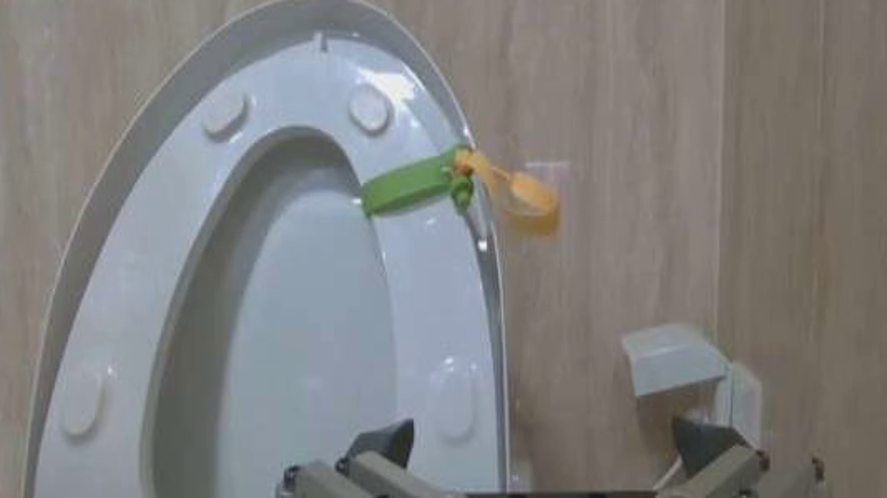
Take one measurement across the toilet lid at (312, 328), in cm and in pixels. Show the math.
True size ≈ 36.5 cm
Endpoints: (48, 326), (500, 330)
Apparent size = √((500 - 48)² + (330 - 326)²) = 452 px
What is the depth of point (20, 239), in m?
0.772
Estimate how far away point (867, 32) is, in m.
0.450
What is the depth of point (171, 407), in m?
0.448
